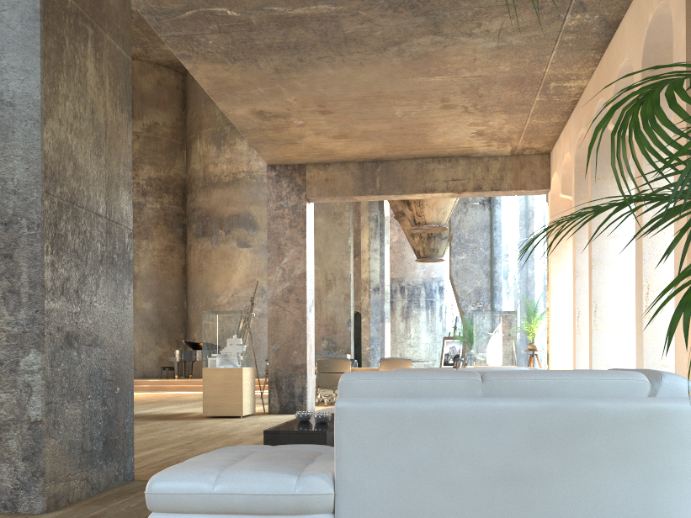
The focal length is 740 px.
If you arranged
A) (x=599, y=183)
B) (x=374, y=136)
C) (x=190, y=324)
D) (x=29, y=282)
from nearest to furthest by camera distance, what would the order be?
(x=29, y=282) → (x=599, y=183) → (x=374, y=136) → (x=190, y=324)

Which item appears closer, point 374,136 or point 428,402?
point 428,402

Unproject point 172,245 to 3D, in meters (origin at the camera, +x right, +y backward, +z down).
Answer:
(-6.28, -27.11, -0.48)

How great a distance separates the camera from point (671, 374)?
102 inches

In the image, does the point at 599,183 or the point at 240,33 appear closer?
the point at 240,33

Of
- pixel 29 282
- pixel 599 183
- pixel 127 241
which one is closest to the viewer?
pixel 29 282

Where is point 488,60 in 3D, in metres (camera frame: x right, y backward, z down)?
(1.46, -7.94, -2.00)

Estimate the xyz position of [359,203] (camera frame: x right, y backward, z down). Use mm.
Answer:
(487, -25774, -1837)

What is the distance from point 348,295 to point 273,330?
7071 millimetres

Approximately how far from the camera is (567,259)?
1105 centimetres

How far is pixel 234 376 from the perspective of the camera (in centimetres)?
1043

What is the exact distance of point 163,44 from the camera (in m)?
26.0

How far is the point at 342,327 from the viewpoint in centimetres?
1825

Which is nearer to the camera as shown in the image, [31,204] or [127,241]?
[31,204]

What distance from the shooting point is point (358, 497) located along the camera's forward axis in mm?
2479

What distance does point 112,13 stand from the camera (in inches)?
189

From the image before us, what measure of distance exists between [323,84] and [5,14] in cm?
484

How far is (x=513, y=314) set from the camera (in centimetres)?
5546

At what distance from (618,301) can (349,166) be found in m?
4.93

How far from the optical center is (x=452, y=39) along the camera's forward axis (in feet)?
24.5

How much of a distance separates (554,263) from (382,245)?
874 centimetres

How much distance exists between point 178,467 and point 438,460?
98cm

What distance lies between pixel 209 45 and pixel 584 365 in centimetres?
557
